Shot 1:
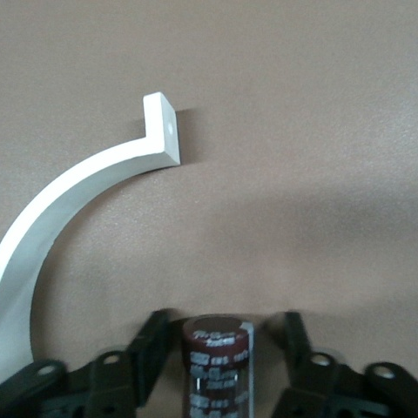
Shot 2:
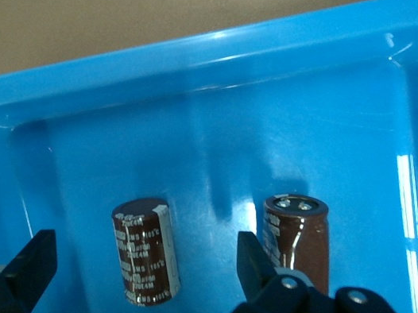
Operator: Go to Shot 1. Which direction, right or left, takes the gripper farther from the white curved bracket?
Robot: right
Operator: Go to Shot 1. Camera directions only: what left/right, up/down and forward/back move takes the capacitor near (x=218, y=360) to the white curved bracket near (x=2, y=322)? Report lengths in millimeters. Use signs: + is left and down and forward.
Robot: 90, -11, 10
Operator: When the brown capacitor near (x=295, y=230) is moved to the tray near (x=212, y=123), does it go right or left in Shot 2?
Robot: left
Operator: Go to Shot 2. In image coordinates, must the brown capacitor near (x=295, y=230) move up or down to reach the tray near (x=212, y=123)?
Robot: up
